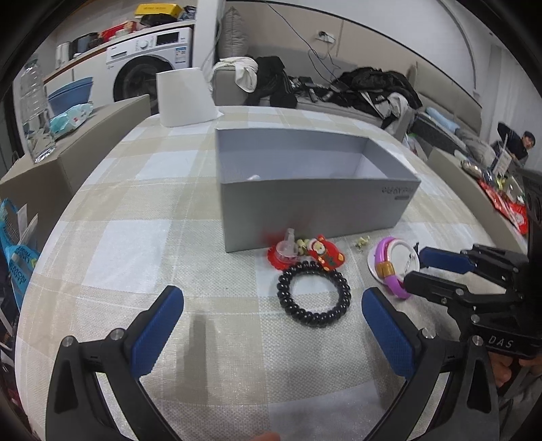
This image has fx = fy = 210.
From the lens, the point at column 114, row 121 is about 315 mm away.
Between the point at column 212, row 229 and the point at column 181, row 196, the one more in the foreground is the point at column 212, row 229.
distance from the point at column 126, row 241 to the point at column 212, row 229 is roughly 80 mm
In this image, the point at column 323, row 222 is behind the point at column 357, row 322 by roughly 34 mm.
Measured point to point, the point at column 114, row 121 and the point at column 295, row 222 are 463 mm apart.
